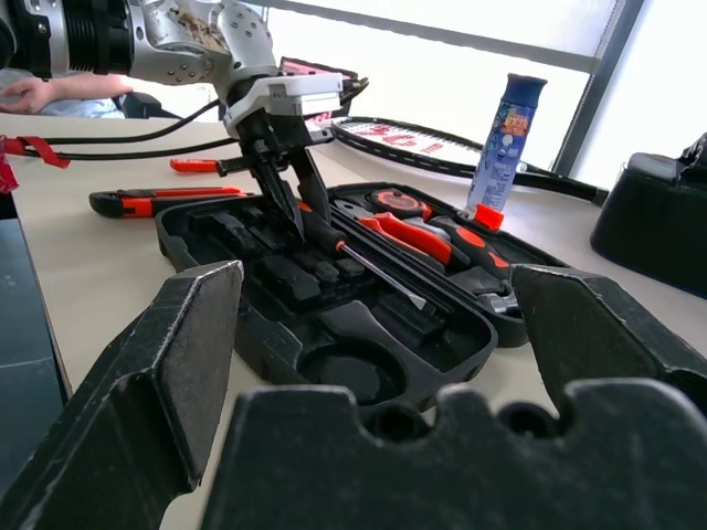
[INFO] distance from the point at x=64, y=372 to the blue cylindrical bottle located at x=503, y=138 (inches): 18.3
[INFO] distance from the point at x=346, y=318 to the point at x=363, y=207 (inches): 6.9
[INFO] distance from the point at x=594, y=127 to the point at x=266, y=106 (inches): 26.5
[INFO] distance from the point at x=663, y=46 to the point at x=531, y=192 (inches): 12.6
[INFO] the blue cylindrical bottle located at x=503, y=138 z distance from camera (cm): 49.5
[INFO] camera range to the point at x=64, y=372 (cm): 21.9
